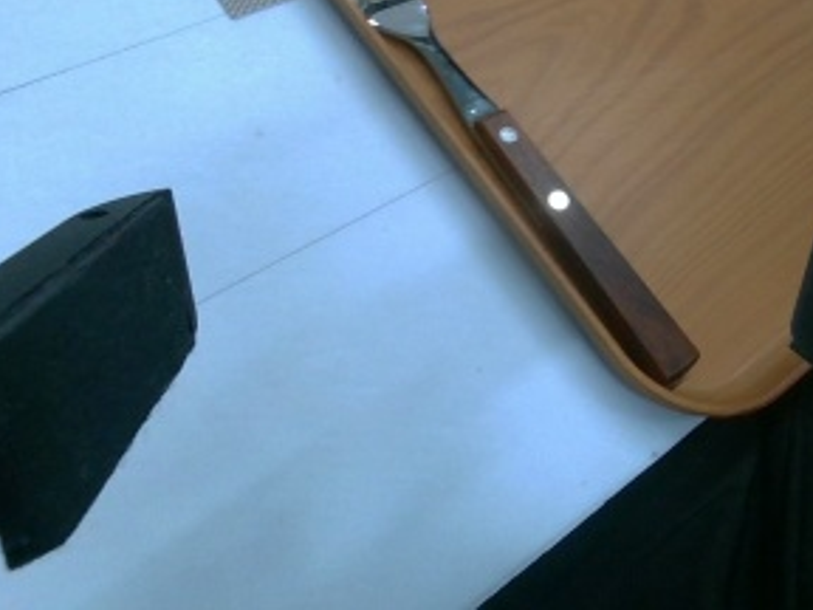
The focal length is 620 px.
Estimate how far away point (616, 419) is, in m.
0.175
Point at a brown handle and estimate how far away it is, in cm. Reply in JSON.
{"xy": [653, 340], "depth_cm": 17.8}
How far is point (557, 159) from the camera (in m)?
0.205
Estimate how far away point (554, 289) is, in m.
0.188
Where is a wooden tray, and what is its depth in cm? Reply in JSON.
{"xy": [741, 74], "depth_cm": 23.2}
